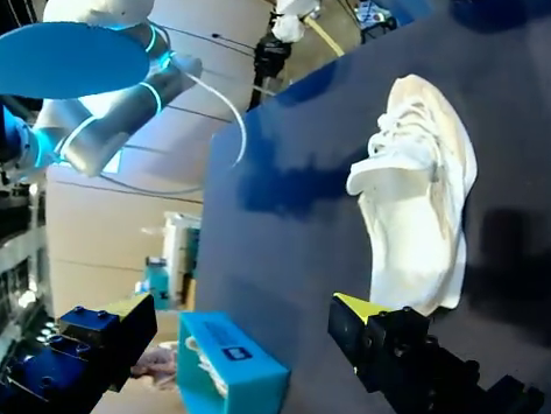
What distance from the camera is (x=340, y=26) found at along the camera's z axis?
1466 millimetres

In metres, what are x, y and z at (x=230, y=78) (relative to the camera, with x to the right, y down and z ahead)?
(-0.411, -1.243, 2.129)

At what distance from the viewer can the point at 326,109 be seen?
452 mm

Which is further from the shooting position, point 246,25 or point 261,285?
point 246,25

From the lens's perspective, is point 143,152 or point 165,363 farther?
point 143,152

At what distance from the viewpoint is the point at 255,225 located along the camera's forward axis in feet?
2.044

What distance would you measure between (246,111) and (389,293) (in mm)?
2348

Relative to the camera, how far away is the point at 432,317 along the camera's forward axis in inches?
9.36

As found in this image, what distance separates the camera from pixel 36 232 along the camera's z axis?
2.553 meters

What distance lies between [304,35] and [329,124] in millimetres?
1979

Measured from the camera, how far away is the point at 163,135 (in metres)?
1.954

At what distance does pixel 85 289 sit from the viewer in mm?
1832

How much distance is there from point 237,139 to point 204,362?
2.228 ft

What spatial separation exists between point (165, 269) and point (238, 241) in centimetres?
131.5

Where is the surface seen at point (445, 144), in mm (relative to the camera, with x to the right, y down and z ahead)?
(178, -63, 205)

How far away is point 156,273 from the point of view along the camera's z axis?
1.662m

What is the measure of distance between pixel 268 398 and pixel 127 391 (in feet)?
7.137

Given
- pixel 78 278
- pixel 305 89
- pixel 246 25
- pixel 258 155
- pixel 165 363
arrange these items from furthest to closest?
pixel 246 25
pixel 78 278
pixel 165 363
pixel 258 155
pixel 305 89

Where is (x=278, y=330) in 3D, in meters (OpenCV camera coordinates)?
(0.013, 0.263, 0.481)

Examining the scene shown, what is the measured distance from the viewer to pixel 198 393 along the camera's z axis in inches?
23.93

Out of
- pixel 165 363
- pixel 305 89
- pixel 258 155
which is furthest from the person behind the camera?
pixel 165 363

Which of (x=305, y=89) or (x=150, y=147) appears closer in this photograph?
(x=305, y=89)

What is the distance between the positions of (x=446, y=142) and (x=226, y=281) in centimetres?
67.7
